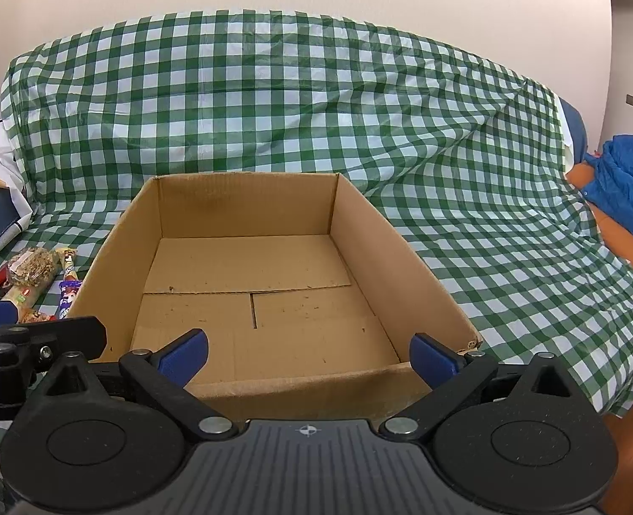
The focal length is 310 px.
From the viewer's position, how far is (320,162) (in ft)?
2.09

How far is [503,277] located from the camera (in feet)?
1.68

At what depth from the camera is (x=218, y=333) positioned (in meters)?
0.32

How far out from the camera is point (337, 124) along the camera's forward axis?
66.0 centimetres

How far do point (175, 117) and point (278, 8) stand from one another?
0.37 m

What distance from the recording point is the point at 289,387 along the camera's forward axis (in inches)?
5.53

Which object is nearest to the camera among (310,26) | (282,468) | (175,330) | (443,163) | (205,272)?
(282,468)

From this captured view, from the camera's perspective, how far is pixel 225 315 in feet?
1.11

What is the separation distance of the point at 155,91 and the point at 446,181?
710 mm

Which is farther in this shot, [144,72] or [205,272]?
[144,72]

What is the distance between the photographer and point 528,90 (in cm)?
79.1

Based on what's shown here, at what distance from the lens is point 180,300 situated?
13.70 inches

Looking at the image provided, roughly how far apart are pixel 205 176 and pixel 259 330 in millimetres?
231

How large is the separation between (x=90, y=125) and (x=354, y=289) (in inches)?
23.92

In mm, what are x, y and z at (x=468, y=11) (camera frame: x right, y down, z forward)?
(498, -797, 699)

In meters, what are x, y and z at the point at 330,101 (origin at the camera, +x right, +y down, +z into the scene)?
(0.031, -0.346, 0.642)

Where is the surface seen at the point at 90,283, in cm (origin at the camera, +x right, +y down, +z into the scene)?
(-18.0, 2.1, 20.4)

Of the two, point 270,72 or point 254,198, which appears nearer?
point 254,198

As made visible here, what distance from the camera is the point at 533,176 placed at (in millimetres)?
839

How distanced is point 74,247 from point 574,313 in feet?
2.95

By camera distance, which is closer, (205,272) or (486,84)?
(205,272)

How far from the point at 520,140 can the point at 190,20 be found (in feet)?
3.25

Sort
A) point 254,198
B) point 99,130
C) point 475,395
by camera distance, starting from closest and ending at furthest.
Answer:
1. point 475,395
2. point 254,198
3. point 99,130
